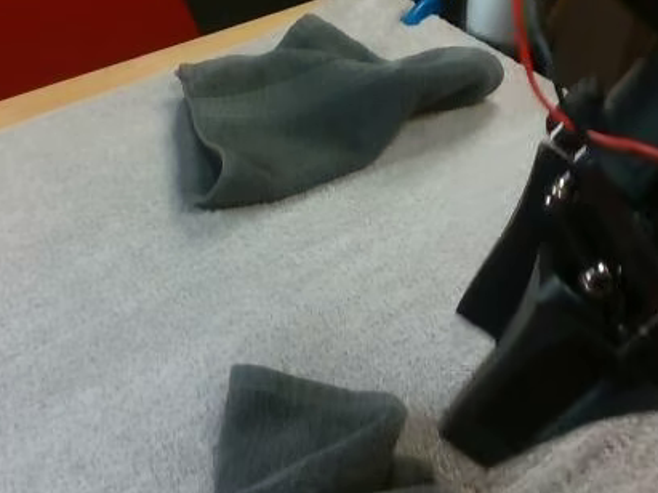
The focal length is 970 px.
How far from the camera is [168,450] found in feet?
1.46

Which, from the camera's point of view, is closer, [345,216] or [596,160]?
[596,160]

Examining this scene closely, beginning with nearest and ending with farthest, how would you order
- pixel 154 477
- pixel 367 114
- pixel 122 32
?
1. pixel 154 477
2. pixel 367 114
3. pixel 122 32

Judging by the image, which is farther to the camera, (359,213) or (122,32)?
(122,32)

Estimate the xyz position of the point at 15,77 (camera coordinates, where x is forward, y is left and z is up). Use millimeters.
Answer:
(1076, 338, 182)

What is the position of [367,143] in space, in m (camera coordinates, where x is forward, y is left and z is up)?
(0.603, -0.024, 0.064)

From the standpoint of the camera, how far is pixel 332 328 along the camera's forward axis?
0.50 meters

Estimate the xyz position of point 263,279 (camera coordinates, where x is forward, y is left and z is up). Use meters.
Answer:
(0.520, 0.035, -0.017)

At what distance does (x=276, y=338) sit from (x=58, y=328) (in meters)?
0.11

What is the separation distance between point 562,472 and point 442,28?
353mm

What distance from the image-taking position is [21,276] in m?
0.51

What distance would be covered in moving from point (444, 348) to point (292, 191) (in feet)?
0.44

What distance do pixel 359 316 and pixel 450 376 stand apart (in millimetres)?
58

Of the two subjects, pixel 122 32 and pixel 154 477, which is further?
pixel 122 32

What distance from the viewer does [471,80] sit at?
645mm

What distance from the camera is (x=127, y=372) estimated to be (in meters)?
0.47

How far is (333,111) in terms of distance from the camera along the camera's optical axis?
613 mm

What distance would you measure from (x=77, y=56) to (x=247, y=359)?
72.3 cm

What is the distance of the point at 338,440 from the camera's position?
45.5 cm

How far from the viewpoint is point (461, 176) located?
585mm

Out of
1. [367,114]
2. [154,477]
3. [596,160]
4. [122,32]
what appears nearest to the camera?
[596,160]

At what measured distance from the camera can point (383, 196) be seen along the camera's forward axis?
56.9cm

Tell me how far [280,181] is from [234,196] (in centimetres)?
3.0
